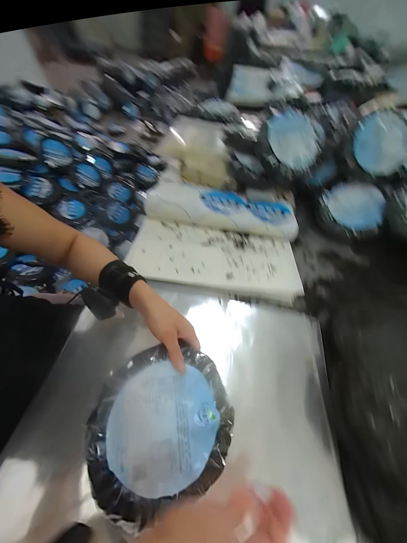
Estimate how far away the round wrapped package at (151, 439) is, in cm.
27.3
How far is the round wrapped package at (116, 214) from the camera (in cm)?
121.9
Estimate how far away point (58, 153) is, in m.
1.083
